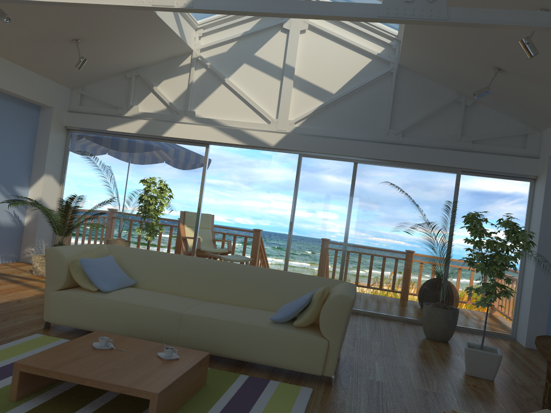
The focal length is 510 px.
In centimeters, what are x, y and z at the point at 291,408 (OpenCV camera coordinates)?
(9, 119, 300)

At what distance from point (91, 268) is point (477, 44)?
4020 millimetres

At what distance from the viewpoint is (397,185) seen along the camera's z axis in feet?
21.4

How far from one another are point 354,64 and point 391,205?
1915 millimetres

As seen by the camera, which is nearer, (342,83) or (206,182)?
(342,83)

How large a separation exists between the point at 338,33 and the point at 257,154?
691 cm

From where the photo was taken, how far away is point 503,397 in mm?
3834

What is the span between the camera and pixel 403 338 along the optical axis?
5438mm

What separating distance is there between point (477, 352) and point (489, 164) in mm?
2810

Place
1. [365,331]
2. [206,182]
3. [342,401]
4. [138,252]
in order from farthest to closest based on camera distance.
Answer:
[206,182], [365,331], [138,252], [342,401]

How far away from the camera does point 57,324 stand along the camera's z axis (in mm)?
4160

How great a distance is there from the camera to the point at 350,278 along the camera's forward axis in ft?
21.7

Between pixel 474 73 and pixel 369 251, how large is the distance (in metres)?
2.46

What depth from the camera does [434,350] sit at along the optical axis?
5072mm

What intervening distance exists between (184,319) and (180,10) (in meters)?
2.11

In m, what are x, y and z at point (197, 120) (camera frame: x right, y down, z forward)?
(-1.08, -1.19, 7.04)

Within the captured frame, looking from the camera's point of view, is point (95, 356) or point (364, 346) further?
point (364, 346)

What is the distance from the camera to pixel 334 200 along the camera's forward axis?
21.9 feet

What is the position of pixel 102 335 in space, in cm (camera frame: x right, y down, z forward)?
(-112, 84, 330)

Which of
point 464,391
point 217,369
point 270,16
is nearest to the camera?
point 270,16

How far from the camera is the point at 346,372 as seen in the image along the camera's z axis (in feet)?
12.9

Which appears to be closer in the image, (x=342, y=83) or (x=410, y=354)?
(x=410, y=354)

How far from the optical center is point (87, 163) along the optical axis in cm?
742
